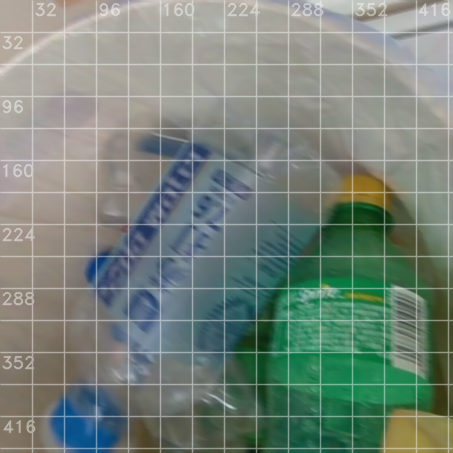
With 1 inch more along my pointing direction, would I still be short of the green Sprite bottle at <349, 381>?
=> yes
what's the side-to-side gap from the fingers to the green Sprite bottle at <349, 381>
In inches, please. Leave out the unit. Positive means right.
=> +2.4
